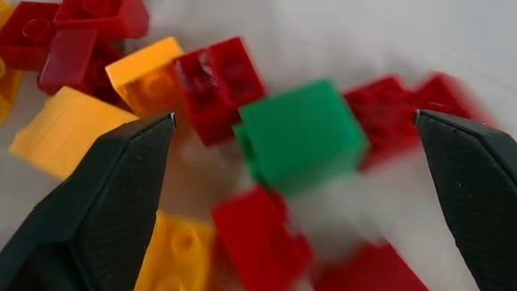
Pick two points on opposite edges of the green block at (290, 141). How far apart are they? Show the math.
Actual size ≈ 4.0 cm
Endpoints: (247, 158), (354, 116)
Size in the image = √((354 - 247)² + (158 - 116)²) = 115 px
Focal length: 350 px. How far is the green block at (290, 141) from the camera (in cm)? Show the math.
Distance = focal length × actual size / size in the image = 350 × 4.0 / 115 = 12.2 cm
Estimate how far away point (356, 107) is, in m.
0.136
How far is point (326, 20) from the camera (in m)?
0.186
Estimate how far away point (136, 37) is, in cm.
17.5
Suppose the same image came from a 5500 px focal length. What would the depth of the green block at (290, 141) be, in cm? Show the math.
Distance = focal length × actual size / size in the image = 5500 × 4.0 / 115 = 191.3 cm
